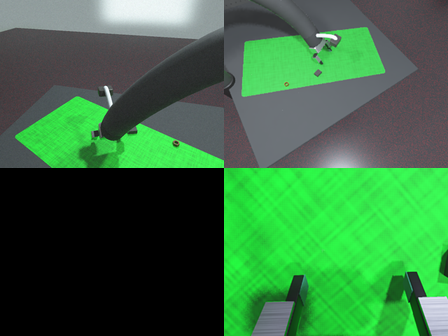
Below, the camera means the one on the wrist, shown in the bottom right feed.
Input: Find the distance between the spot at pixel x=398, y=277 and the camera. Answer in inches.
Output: approx. 6.0 inches
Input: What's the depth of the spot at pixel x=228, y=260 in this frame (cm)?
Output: approx. 17.3 centimetres
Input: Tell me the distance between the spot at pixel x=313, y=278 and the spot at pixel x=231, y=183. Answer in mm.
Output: approx. 110 millimetres
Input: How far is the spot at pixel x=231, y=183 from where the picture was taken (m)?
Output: approx. 0.161 metres
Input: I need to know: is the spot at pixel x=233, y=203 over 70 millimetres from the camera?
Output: yes
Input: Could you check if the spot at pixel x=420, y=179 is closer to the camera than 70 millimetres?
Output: no
